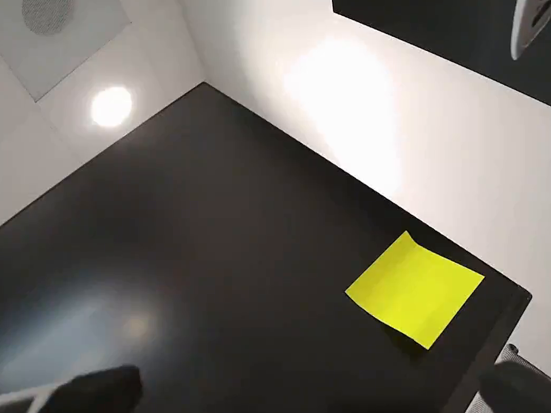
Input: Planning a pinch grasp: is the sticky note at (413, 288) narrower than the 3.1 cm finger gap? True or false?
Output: false
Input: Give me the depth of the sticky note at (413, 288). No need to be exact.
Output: 38 cm
